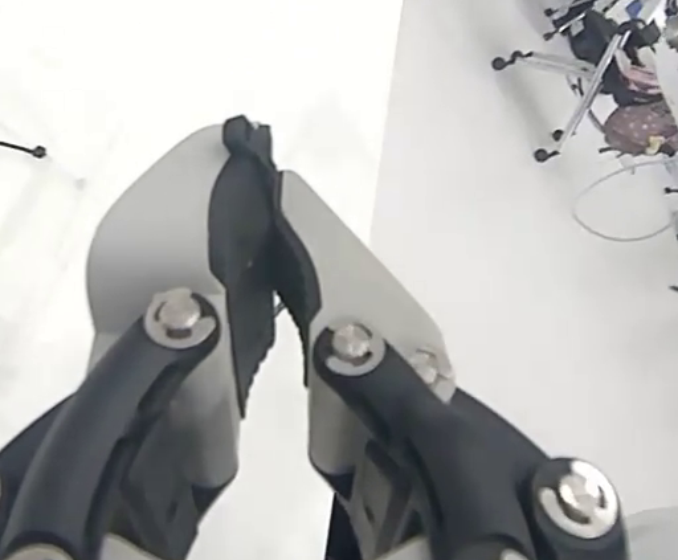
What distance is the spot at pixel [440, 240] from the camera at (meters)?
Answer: 1.929 meters
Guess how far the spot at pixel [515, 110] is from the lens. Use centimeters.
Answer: 276.6 centimeters
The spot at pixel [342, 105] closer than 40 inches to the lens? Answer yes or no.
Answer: Yes
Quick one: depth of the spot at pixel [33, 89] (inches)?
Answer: 9.8 inches
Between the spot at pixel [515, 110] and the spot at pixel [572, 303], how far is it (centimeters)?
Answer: 85.5 centimeters
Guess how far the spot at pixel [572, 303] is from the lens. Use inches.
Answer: 99.8 inches
